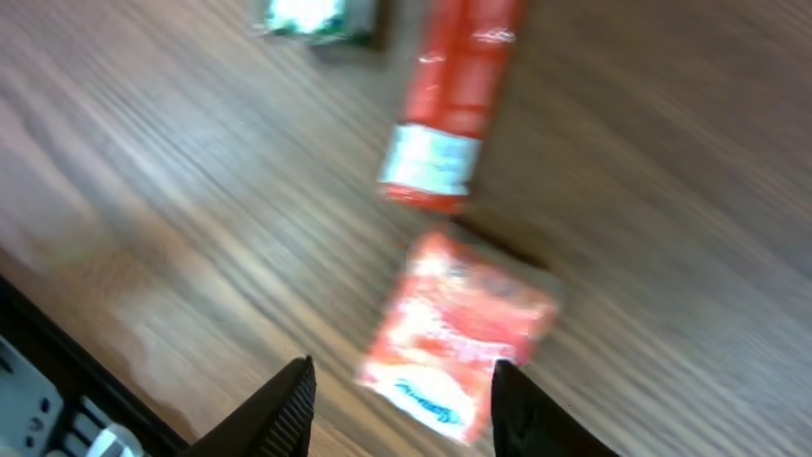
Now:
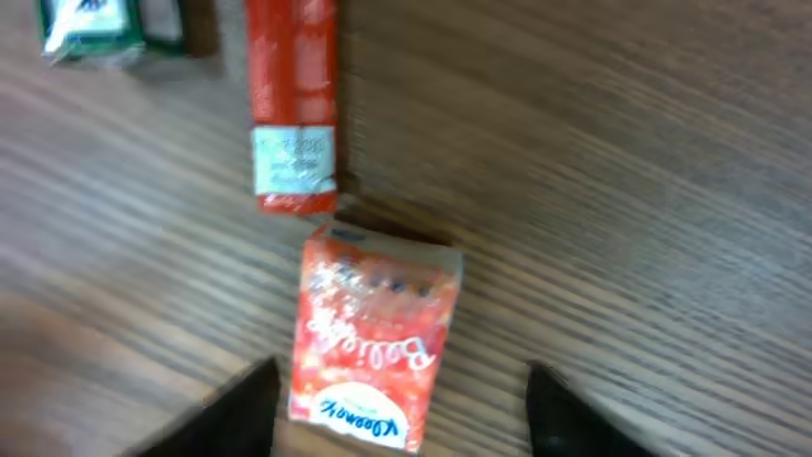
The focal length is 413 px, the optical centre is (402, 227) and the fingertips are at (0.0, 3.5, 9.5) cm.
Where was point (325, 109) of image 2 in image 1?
[477, 125]
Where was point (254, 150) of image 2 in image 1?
[395, 142]
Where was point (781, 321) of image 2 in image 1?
out of view
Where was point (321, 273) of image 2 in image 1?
[431, 266]
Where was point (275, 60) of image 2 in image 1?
[441, 73]
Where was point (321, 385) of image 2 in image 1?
[401, 362]
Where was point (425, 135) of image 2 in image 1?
[556, 169]
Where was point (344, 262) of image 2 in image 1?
[459, 261]
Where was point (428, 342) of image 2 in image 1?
[515, 351]
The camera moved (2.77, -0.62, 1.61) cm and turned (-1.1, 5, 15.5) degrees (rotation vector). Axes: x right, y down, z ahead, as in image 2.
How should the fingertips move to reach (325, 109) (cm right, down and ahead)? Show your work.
Match in image 1: (477, 125)
Lens distortion: small
Corrected for the turn = (477, 125) rotated by (1.1, -5, -15.5) degrees = (410, 106)
Disparity in x = 410 - 325 = 85 px
Pixels from centre = 410 - 402 = 8 px
Depth = (focal length * move right - pixels from centre * move ahead) / disparity = (413 * 2.77 - 8 * 1.61) / 85 = (1144.01 - 12.88) / 85 = 1131.13 / 85 = 13.3 cm
Right of the camera = (x - centre x) * depth / focal length = (325 - 402) * 13.3 / 413 = -2.5 cm
Down from the camera = (y - centre y) * depth / focal length = (109 - 227) * 13.3 / 413 = -3.8 cm
Offset = (right, down, depth) - fingertips = (-2.5, -3.8, 13.3) - (0.0, 3.5, 9.5) = (-2.5, -7.3, 3.8) cm
Would the fingertips close on that exact spot? no
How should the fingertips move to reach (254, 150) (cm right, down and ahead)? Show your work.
Match in image 1: (395, 142)
Lens distortion: small
Corrected for the turn = (395, 142) rotated by (1.1, -5, -15.5) degrees = (335, 143)
Disparity in x = 335 - 254 = 81 px
Pixels from centre = 335 - 402 = -67 px
Depth = (focal length * move right - pixels from centre * move ahead) / disparity = (413 * 2.77 - (-67) * 1.61) / 81 = (1144.01 - (-107.87)) / 81 = 1251.88 / 81 = 15.5 cm
Right of the camera = (x - centre x) * depth / focal length = (254 - 402) * 15.5 / 413 = -5.6 cm
Down from the camera = (y - centre y) * depth / focal length = (150 - 227) * 15.5 / 413 = -2.9 cm
Offset = (right, down, depth) - fingertips = (-5.6, -2.9, 15.5) - (0.0, 3.5, 9.5) = (-5.6, -6.4, 6.0) cm
Would the fingertips close on that exact spot? no
